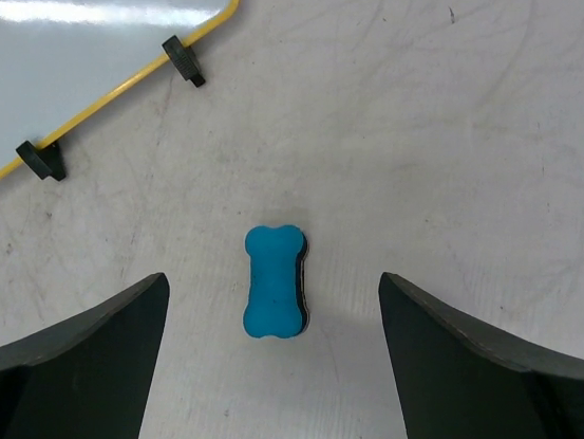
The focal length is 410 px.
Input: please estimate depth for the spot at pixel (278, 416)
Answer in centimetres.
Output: approx. 26.2 cm
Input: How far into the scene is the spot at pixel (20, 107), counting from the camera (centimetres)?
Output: approx. 33.1 cm
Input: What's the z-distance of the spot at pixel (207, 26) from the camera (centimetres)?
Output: approx. 31.7 cm
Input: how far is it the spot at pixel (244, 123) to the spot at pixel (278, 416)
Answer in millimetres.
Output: approx. 214 mm
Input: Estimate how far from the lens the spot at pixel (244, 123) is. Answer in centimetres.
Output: approx. 32.5 cm
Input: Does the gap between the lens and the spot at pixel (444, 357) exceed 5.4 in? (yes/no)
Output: no
